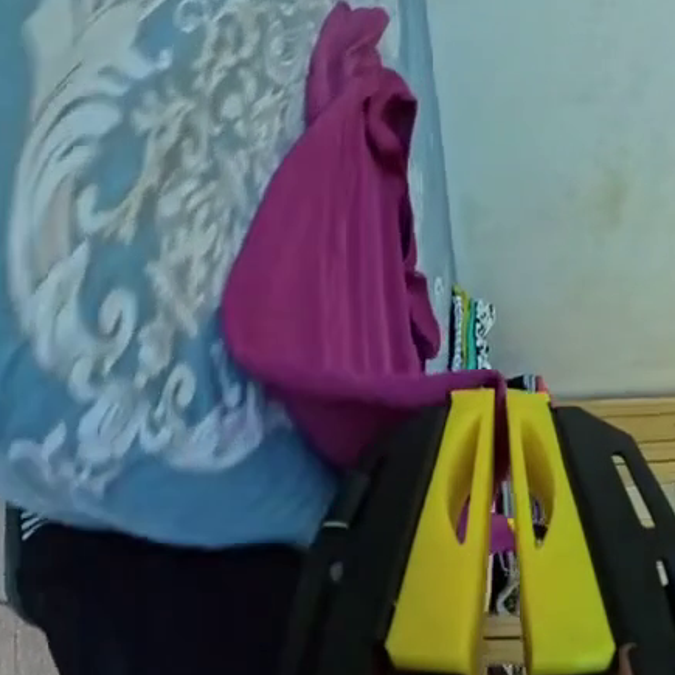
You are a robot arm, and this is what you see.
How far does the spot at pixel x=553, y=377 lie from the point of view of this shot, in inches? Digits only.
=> 76.8
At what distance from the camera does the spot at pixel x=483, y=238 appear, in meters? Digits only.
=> 1.396
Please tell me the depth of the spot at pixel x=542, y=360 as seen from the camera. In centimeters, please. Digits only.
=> 186.5
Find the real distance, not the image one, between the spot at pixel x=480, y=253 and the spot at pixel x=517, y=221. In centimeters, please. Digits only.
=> 18.5
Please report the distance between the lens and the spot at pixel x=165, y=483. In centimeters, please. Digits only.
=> 23.1
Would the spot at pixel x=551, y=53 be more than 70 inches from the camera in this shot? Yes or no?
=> no
